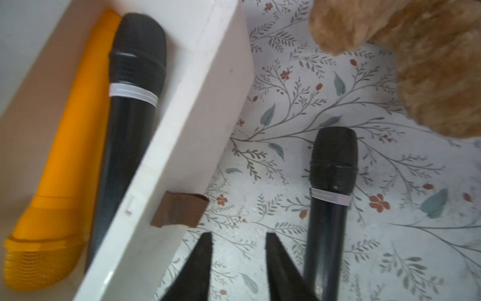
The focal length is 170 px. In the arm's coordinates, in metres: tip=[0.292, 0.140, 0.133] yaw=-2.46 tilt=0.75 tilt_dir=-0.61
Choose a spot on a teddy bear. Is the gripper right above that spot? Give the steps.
Teddy bear: at (430, 31)
Going straight down, the gripper lands at: (263, 216)
Error right in the picture ≈ 0.146 m
Error up in the picture ≈ 0.143 m
Picture right, in the arm's axes = (cos(yaw), sin(yaw)) = (cos(-2.46), sin(-2.46)) = (-0.777, -0.630)
Picture up, in the arm's axes = (-sin(yaw), cos(yaw)) = (0.630, -0.777)
Move = error right × picture right + error up × picture up = 0.146 × (-0.777, -0.630) + 0.143 × (0.630, -0.777) = (-0.023, -0.203) m
Target = tip + move = (0.292, 0.140) + (-0.023, -0.203) = (0.269, -0.063) m
Length of the move = √((-0.023)² + (-0.203)²) = 0.204 m
Lined up (within 0.02 m)? 0.204 ≥ 0.02, so no
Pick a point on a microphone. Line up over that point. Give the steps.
Microphone: at (334, 151)
Going straight down, the gripper lands at: (263, 216)
Error right in the picture ≈ 0.076 m
Error up in the picture ≈ 0.064 m
Picture right, in the arm's axes = (cos(yaw), sin(yaw)) = (cos(-2.46), sin(-2.46)) = (-0.777, -0.630)
Picture up, in the arm's axes = (-sin(yaw), cos(yaw)) = (0.630, -0.777)
Move = error right × picture right + error up × picture up = 0.076 × (-0.777, -0.630) + 0.064 × (0.630, -0.777) = (-0.019, -0.098) m
Target = tip + move = (0.292, 0.140) + (-0.019, -0.098) = (0.273, 0.042) m
Length of the move = √((-0.019)² + (-0.098)²) = 0.100 m
Already lined up (within 0.02 m)? 0.100 ≥ 0.02, so no
